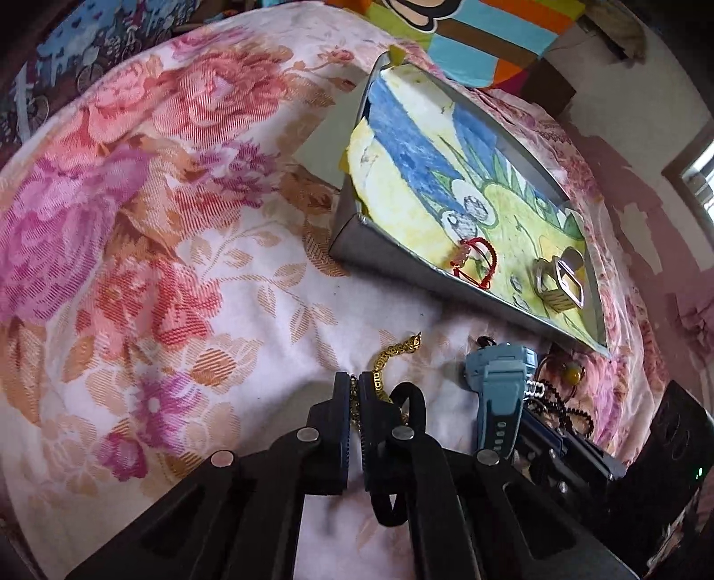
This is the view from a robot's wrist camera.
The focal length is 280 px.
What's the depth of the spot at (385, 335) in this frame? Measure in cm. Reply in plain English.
Its depth is about 14.0 centimeters.
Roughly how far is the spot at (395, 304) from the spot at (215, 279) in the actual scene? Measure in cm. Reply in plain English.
9.1 centimeters
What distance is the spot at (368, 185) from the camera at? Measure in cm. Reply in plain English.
It's roughly 12.7 centimeters from the lens.
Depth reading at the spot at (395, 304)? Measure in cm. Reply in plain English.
14.7 centimeters or so.
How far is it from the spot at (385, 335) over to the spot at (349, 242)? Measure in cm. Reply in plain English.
It comes to 5.1 centimeters.
